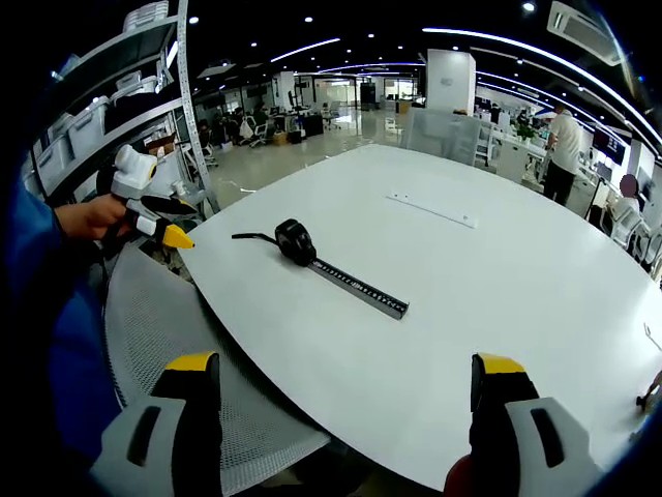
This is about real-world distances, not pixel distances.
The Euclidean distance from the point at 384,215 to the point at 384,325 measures 333 millimeters.
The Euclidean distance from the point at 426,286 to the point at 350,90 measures 7081 millimeters.
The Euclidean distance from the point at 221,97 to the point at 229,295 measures 7091 millimeters.
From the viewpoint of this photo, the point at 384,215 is 588 millimeters away.
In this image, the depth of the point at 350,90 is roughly 5365 millimeters.
